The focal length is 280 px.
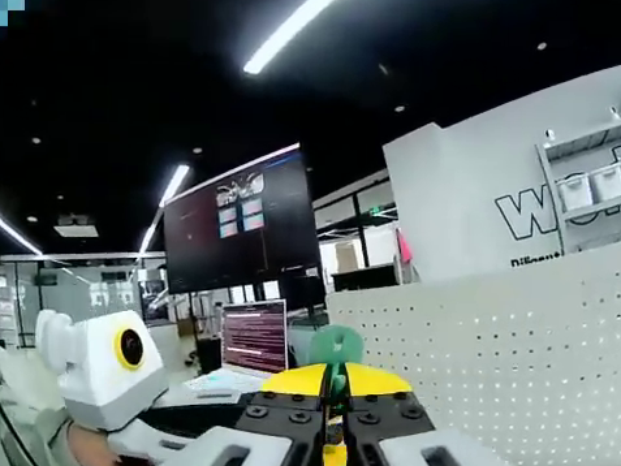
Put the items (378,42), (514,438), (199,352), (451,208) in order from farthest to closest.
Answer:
(199,352) → (451,208) → (378,42) → (514,438)

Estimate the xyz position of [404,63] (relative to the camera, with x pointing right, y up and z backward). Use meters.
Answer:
(0.802, 1.519, -2.013)

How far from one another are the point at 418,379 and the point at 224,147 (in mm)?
3208

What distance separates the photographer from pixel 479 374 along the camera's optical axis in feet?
0.96

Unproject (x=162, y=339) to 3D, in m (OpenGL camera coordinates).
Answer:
(-2.063, -1.436, -3.196)

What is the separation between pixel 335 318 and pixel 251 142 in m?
2.93

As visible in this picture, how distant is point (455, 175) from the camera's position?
8.244 ft

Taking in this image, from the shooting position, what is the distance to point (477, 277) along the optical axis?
0.31 meters

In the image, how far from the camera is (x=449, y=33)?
159.9 centimetres

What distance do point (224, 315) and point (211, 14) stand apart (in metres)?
1.88

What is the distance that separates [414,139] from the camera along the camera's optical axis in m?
2.83

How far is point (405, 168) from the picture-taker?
2920 mm

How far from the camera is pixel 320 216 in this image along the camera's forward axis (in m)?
5.01

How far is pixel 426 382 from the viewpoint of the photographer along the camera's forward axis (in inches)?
14.11

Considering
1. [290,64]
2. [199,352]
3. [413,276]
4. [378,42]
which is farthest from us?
[199,352]

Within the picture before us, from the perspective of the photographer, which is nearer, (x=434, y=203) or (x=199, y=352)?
(x=434, y=203)

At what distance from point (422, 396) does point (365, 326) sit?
0.531 ft

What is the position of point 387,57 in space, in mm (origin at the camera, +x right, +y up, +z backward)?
(632, 1518, -1967)

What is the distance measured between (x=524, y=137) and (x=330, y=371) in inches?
117.92

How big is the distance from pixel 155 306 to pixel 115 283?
1944 mm

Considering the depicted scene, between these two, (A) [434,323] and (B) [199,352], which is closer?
(A) [434,323]

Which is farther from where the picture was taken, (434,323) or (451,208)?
(451,208)

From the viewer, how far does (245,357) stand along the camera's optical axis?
817 mm
